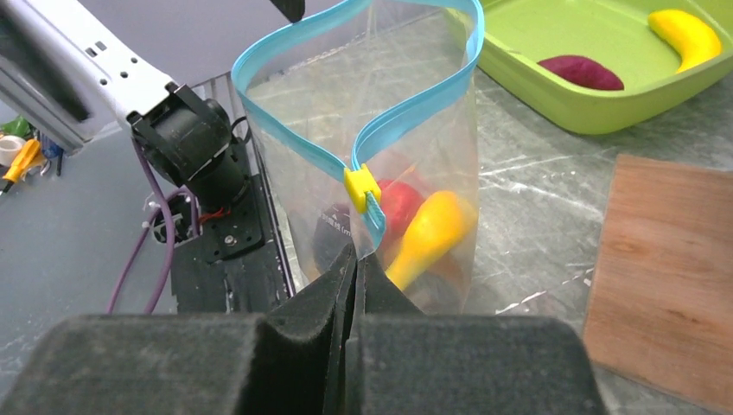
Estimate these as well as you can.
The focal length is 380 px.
The distance from the camera to pixel (187, 102) is 37.1 centimetres.
Pixel (269, 267) lies at roughly 41.0 centimetres from the camera.
From the viewpoint of this photo, pixel (215, 59) is 64.9 centimetres away.
From where the picture was taken, pixel (614, 98) is about 35.1 centimetres away.
